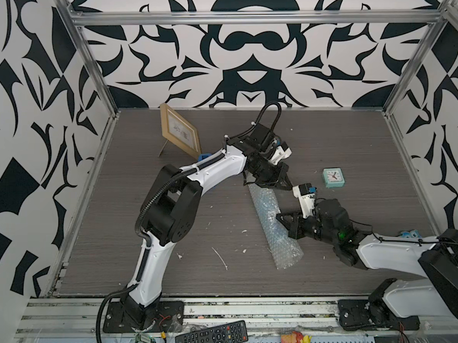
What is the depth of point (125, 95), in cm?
121.9
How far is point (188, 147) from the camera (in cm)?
101.7
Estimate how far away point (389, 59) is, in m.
1.091
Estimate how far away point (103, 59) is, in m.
1.078
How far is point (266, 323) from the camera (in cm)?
74.6
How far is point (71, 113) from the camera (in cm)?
98.6
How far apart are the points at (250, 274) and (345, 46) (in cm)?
82.6
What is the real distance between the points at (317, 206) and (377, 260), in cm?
16.9
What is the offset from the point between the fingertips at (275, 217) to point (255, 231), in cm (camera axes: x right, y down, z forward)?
-5.6, 5.0, 3.2
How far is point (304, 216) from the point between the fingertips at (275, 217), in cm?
11.2
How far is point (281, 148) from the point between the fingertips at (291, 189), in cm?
12.9
